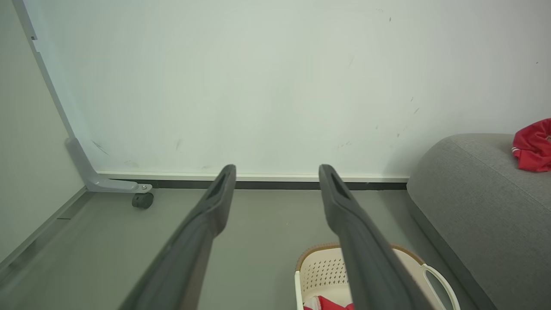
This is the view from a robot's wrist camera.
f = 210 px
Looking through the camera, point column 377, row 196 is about 806 millimeters away.
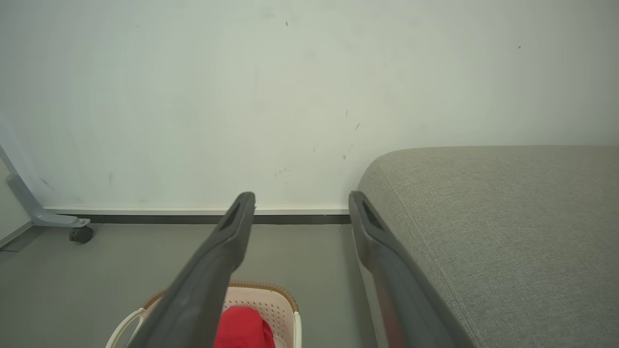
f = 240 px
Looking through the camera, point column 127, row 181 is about 735 millimeters away.
